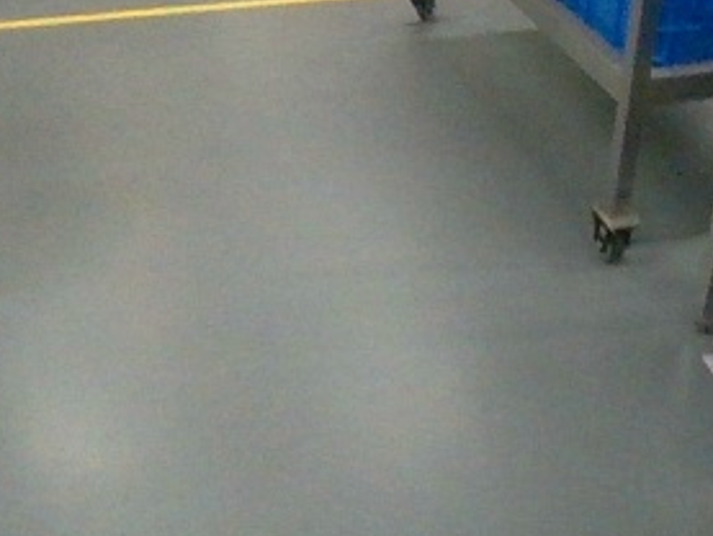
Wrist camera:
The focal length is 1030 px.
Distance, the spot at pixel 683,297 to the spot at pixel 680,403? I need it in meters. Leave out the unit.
0.32
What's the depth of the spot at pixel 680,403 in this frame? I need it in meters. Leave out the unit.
1.71
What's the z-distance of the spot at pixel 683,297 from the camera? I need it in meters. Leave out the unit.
1.97
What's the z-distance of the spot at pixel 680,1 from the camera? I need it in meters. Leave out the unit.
1.86
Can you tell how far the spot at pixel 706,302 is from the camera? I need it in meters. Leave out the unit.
1.85
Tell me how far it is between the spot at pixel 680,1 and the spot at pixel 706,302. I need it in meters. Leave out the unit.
0.54
